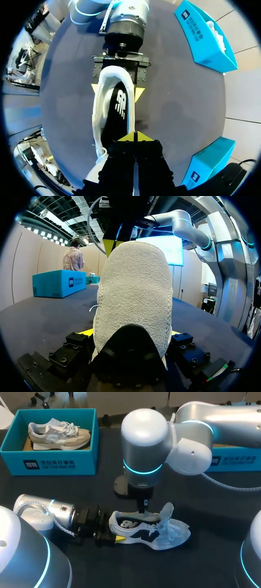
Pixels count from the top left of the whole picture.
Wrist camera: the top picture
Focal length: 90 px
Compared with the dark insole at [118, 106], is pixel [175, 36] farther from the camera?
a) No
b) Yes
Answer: b) Yes
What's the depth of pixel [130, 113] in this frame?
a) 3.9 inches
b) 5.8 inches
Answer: b) 5.8 inches
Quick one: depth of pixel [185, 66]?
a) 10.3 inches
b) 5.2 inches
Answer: a) 10.3 inches
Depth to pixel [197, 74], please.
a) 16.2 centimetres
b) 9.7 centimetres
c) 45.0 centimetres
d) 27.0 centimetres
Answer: d) 27.0 centimetres
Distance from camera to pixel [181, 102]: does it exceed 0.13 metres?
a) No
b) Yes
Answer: b) Yes
